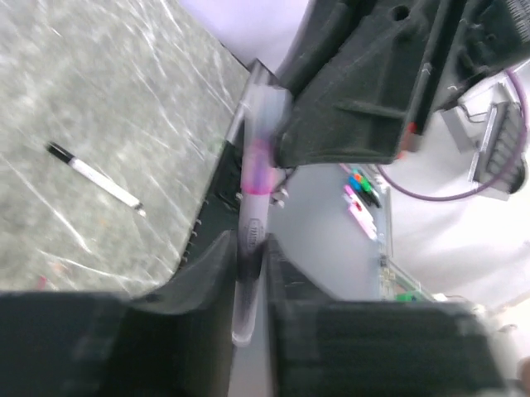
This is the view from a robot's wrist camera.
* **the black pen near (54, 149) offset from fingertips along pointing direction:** 193 mm
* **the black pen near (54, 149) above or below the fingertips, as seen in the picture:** Above
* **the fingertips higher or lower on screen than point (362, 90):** Lower
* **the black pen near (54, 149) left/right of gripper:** Left
